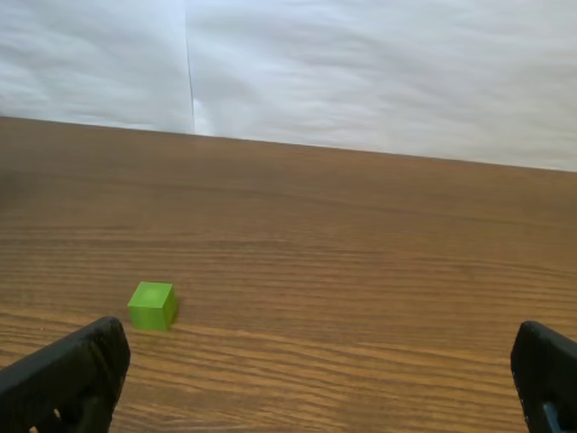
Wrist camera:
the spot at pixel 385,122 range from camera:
24 inches
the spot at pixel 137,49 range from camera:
23 inches
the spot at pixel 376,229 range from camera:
17 inches
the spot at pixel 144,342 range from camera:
12 inches
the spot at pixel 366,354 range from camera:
12 inches
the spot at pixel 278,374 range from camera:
11 inches
